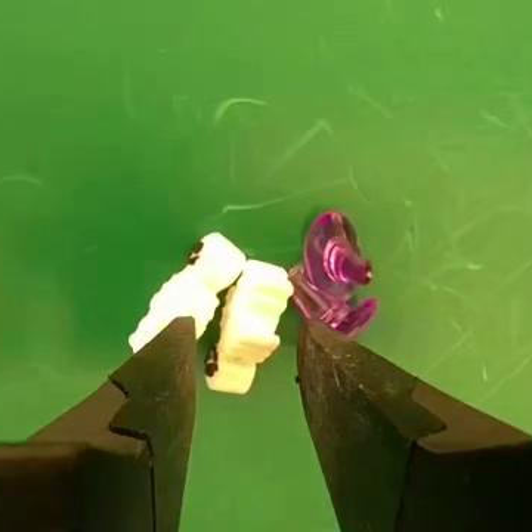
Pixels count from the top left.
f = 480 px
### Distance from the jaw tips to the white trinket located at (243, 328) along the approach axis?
Around 0.3 in

